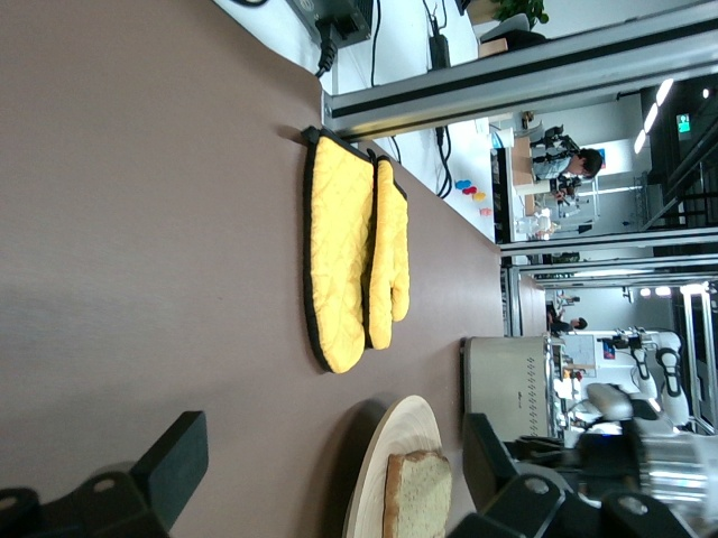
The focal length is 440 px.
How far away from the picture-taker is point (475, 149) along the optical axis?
1.291m

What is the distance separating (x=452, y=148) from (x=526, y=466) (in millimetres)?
745

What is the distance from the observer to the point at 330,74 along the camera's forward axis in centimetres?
48.2

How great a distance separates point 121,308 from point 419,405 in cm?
39.5

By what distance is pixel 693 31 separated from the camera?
1.063 ft

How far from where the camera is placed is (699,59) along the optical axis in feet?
1.073

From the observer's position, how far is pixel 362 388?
50.4 centimetres

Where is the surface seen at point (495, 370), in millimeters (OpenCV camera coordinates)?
(277, 201, 905)

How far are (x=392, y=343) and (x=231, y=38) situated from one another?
40.5 centimetres

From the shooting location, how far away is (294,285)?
38.9cm

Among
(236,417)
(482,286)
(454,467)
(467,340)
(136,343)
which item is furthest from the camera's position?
(482,286)

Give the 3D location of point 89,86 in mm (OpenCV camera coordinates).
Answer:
(-145, -99, 228)

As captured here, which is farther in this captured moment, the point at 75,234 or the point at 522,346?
the point at 522,346

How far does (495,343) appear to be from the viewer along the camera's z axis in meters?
0.924

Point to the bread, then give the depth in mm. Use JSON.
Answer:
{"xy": [417, 493], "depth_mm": 529}

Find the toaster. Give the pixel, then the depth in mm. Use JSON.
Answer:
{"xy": [511, 387], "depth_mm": 882}

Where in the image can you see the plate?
(380, 476)

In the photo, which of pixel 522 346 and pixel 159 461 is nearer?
pixel 159 461

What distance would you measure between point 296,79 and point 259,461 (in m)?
0.342

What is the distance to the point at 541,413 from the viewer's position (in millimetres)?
849
